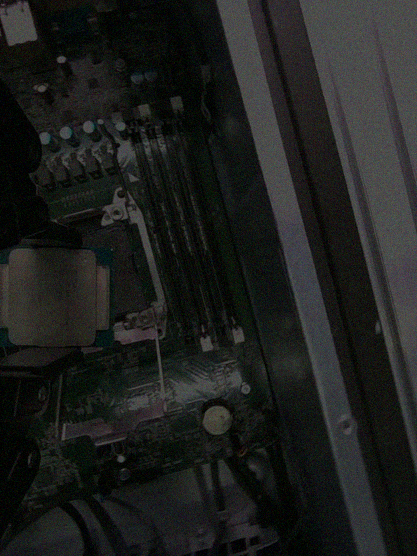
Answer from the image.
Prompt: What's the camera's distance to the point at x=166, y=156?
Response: 22.6 centimeters

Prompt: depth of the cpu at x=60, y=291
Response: 14.9 centimeters

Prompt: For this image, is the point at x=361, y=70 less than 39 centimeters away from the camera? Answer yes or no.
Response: yes

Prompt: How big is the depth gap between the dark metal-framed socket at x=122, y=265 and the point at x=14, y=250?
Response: 7.6 centimeters

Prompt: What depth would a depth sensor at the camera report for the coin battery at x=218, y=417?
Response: 22.7 centimeters

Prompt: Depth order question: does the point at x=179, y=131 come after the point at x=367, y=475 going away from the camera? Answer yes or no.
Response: yes

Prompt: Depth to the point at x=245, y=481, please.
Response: 24.4 centimeters

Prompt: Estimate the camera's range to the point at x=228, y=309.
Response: 22.8 centimeters

